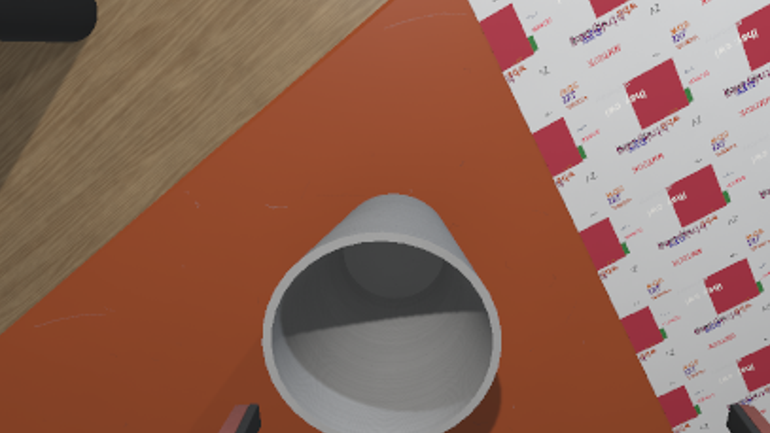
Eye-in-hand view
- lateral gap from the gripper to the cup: Left 3.9 centimetres.
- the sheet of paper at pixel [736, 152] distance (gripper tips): 24.8 centimetres.
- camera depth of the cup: 29.7 centimetres.
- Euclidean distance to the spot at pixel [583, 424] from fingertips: 25.6 centimetres.
